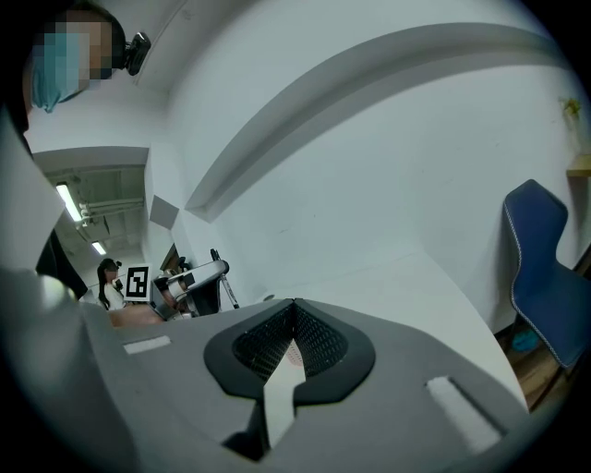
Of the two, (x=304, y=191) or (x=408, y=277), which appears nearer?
(x=408, y=277)

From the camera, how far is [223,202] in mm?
823

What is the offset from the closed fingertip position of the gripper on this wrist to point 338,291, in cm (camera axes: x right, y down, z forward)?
(16.1, 16.7, 38.0)

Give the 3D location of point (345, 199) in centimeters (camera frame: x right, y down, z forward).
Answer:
(18.4, -12.7, 50.4)

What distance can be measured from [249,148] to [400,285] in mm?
823

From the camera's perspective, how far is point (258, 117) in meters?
0.44

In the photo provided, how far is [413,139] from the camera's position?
13.53 inches

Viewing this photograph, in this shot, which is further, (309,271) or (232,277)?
(232,277)

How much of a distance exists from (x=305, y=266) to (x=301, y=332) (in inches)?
22.15

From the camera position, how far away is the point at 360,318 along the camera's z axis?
0.244 feet

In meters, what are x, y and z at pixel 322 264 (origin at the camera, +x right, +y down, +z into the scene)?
(0.113, 0.141, 0.600)

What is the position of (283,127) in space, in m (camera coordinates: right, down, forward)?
(-0.064, -0.472, 0.543)

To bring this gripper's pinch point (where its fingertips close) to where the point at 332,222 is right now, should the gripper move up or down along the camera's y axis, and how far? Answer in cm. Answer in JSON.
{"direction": "up", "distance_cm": 9.5}

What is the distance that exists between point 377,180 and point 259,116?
502 mm

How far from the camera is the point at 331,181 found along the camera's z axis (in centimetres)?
51.3

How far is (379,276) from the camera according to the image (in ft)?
1.43

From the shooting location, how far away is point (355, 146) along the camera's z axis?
1.456 feet

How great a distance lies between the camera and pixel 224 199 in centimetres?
81.1

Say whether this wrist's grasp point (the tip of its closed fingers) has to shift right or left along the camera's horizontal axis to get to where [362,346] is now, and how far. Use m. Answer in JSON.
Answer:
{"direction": "right", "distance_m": 0.036}

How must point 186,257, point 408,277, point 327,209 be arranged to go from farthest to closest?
point 186,257, point 327,209, point 408,277

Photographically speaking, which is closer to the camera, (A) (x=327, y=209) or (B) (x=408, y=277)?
(B) (x=408, y=277)

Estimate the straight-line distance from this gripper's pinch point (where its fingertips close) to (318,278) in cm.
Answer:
55.2

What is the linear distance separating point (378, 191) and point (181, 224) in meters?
1.17

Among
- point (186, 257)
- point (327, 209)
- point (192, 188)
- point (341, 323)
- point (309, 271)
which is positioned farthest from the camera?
point (186, 257)

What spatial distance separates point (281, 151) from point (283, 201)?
0.23 metres

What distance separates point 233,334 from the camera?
0.190 feet

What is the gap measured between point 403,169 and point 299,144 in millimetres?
413
